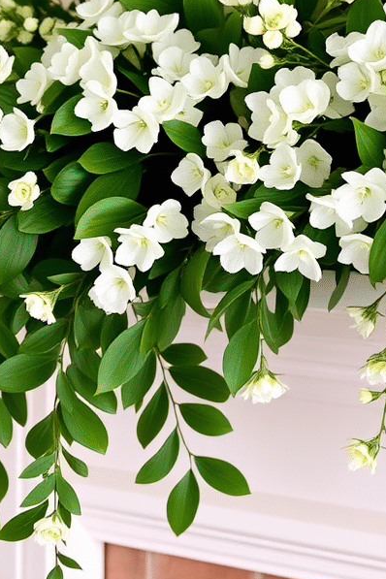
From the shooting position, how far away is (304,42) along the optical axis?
0.74 metres

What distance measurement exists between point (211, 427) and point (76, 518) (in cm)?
52

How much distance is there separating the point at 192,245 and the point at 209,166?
0.05 meters

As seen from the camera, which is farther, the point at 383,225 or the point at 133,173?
the point at 133,173

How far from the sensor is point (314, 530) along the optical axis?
1.00 m

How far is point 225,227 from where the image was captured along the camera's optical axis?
25.6 inches

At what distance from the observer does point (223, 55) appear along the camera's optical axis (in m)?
0.71

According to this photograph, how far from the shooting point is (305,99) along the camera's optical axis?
0.63 meters

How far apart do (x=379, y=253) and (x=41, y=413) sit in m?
0.65

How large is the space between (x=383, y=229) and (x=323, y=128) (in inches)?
3.5

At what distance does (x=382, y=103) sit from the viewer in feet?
2.03

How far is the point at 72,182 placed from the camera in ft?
2.36

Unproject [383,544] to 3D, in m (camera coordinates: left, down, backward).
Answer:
(-0.16, 0.21, -0.96)

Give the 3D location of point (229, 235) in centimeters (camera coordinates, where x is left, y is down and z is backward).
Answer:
(-2, -3, -65)

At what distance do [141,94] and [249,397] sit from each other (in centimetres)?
21

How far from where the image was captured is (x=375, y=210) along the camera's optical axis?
23.8 inches

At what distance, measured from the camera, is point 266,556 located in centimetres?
106

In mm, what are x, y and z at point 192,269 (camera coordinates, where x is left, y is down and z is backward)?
(0, -12, -689)

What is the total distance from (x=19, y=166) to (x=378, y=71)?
0.25 metres
